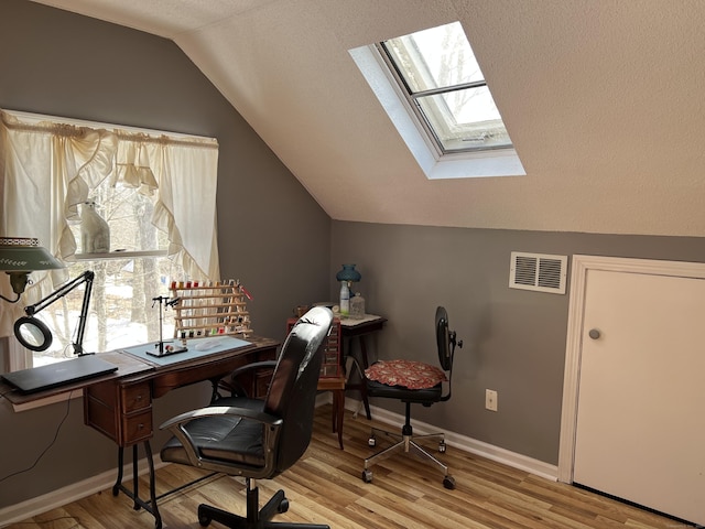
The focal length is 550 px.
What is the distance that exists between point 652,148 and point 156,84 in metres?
2.34

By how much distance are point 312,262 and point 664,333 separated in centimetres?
218

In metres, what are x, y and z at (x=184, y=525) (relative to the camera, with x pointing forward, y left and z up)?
(2.54, 0.77, -1.20)

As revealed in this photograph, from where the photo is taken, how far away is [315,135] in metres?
3.14

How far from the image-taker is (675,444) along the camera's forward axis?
8.66 ft

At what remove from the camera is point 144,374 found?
2.39 meters

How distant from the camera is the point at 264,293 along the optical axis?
353 centimetres

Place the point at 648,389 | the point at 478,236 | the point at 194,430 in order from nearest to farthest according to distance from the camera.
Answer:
the point at 194,430
the point at 648,389
the point at 478,236

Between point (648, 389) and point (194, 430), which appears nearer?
point (194, 430)

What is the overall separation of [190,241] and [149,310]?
429mm

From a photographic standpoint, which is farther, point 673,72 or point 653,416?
point 653,416

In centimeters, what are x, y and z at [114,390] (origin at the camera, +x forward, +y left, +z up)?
(235, 101, -54)

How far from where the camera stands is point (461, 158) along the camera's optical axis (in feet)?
9.78

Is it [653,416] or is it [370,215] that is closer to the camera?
[653,416]

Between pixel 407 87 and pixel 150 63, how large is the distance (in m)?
1.30

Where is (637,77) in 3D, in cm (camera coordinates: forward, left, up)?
(198, -102, 67)

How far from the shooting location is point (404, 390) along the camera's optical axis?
9.66ft

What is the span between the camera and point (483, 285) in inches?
127

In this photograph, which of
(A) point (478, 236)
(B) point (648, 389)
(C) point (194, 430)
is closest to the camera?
(C) point (194, 430)

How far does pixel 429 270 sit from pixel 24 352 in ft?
7.27

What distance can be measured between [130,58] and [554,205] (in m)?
2.22

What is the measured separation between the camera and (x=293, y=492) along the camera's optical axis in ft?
9.28

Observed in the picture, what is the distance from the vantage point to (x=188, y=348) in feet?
8.92
